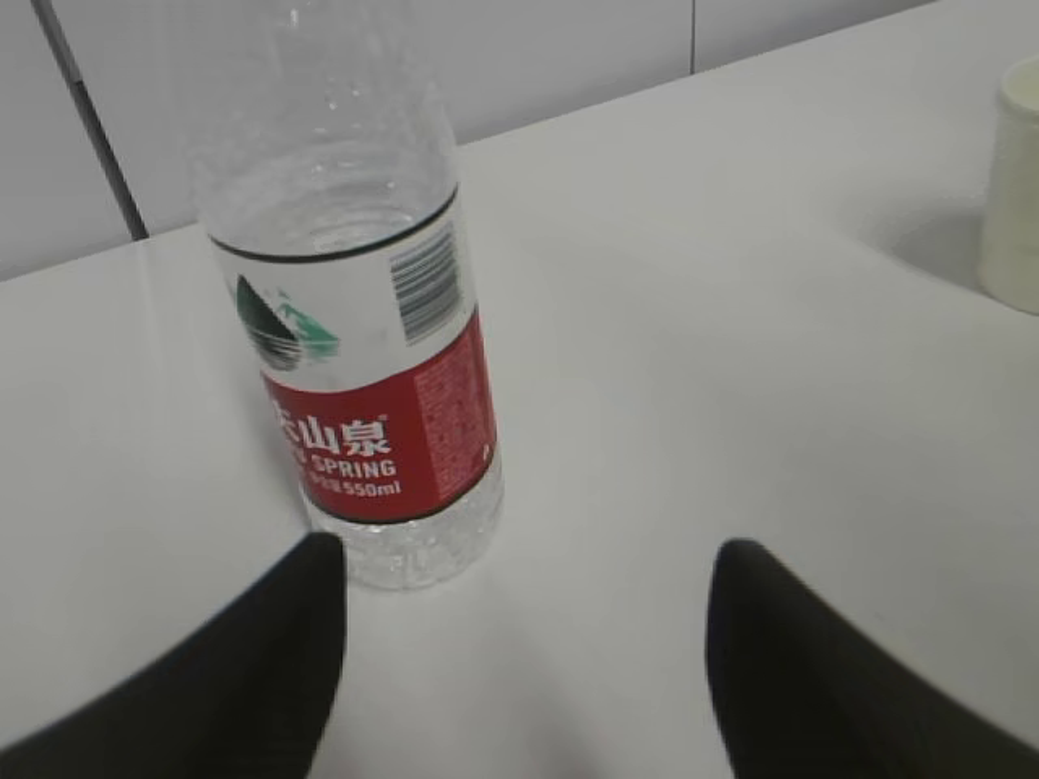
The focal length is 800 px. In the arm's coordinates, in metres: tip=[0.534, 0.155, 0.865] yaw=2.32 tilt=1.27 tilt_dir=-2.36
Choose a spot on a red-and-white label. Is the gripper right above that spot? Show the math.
Red-and-white label: pixel (366, 340)
Where the gripper would land: below the image
Gap right in the image ≈ -0.039 m
Gap up in the image ≈ 0.074 m
Image right, in the arm's axes = (cos(yaw), sin(yaw)) = (cos(2.32), sin(2.32)) = (-0.681, 0.732)
Image up, in the arm's axes = (-sin(yaw), cos(yaw)) = (-0.732, -0.681)
Move = gap right · image right + gap up · image up = -0.039 · (-0.681, 0.732) + 0.074 · (-0.732, -0.681) = (-0.028, -0.079) m
Target = tip + move = (0.534, 0.155) + (-0.028, -0.079) = (0.506, 0.076) m
Length of the move = √((-0.028)² + (-0.079)²) = 0.084 m
Lined up (within 0.02 m)? 0.084 ≥ 0.02, so no
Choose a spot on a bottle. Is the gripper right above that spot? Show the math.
Bottle: pixel (319, 137)
Where the gripper would land: below the image
Gap right in the image ≈ -0.042 m
Gap up in the image ≈ 0.090 m
Image right, in the arm's axes = (cos(yaw), sin(yaw)) = (cos(2.32), sin(2.32)) = (-0.681, 0.732)
Image up, in the arm's axes = (-sin(yaw), cos(yaw)) = (-0.732, -0.681)
Move = gap right · image right + gap up · image up = -0.042 · (-0.681, 0.732) + 0.090 · (-0.732, -0.681) = (-0.037, -0.092) m
Target = tip + move = (0.534, 0.155) + (-0.037, -0.092) = (0.497, 0.063) m
Length of the move = √((-0.037)² + (-0.092)²) = 0.099 m
Lined up (within 0.02 m)? 0.099 ≥ 0.02, so no
